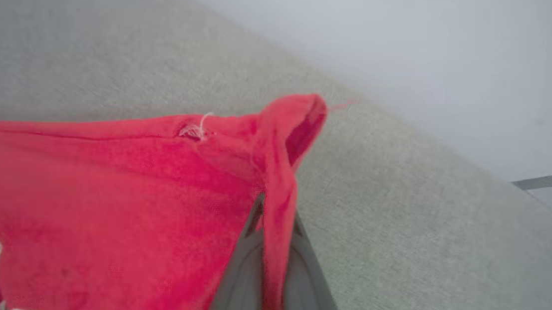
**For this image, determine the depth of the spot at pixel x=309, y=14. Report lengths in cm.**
33.4 cm

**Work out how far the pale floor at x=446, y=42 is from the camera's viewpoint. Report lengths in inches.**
11.3 in

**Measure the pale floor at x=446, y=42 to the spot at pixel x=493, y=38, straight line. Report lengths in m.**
0.043 m

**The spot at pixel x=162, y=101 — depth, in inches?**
8.9 in

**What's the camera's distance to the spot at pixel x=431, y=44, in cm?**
29.8 cm

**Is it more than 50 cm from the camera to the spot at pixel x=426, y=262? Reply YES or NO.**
NO

